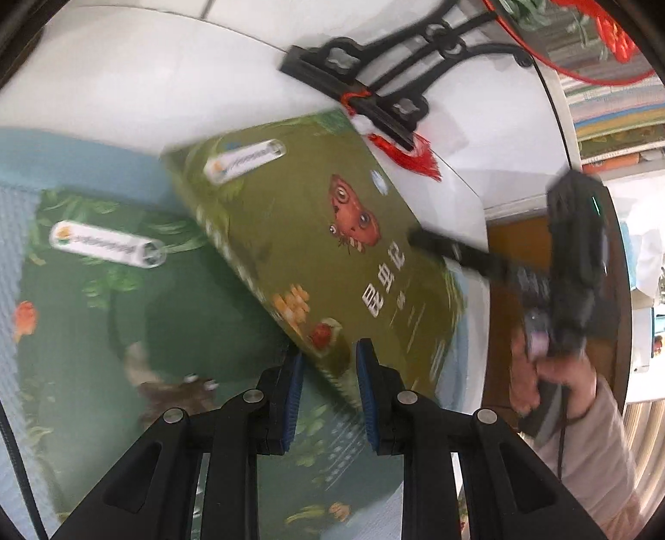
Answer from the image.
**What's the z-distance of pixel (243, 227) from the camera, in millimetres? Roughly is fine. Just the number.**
106

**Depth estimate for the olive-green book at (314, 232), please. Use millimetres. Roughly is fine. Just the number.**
133

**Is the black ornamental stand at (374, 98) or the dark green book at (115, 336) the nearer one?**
dark green book

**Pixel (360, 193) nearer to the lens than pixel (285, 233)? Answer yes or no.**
no

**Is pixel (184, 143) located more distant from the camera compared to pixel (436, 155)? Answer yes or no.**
no

